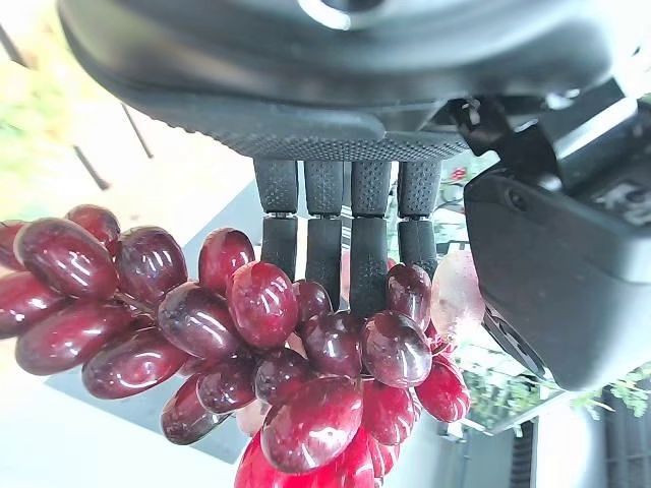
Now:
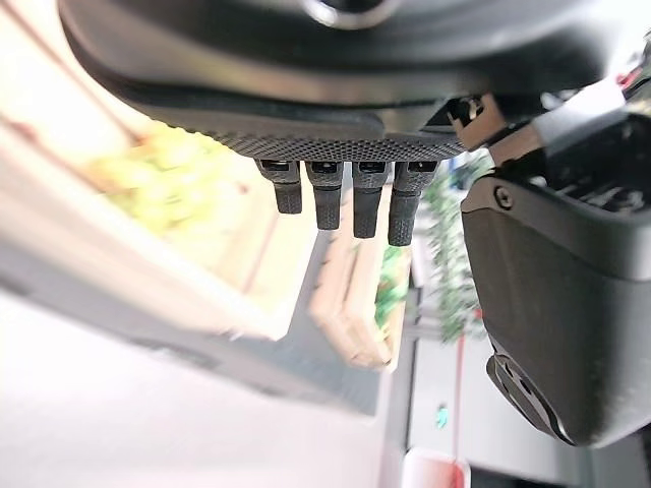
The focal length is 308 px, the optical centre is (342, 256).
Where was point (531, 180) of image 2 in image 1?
on the gripper
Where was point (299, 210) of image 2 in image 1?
moved
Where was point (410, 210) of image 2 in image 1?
moved
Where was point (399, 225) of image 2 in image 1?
moved
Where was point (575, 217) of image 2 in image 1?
on the gripper
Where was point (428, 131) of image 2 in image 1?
on the gripper
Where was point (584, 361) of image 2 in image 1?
on the gripper
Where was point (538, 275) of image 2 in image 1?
on the gripper
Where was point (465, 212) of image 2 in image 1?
on the gripper
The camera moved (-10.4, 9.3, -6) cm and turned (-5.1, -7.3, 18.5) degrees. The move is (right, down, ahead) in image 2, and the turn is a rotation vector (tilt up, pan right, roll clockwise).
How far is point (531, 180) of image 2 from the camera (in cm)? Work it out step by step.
Same point in image 1: it moves with the camera, so can't triangulate
Depth by eye ≈ 5.8 cm
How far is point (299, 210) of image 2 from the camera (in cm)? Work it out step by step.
Same point in image 1: it moved, so can't triangulate
Depth by eye ≈ 15.7 cm
